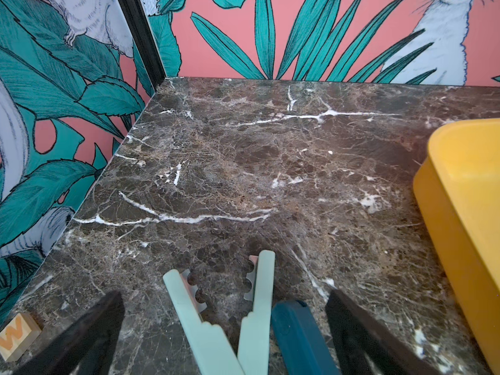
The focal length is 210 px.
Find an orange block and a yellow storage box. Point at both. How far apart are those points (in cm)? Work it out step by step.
Orange block: pixel (14, 339), depth ≈ 21.8 cm
Yellow storage box: pixel (471, 180), depth ≈ 25.0 cm
Gap in the image plane ≈ 53.4 cm
Depth gap = 25.0 - 21.8 = 3.2 cm
Distance = sqrt(gap in the image plane^2 + depth gap^2) = sqrt(53.4^2 + 3.2^2) = 53.5 cm
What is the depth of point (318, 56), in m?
0.409
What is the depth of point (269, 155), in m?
0.326
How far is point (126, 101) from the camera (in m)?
0.460
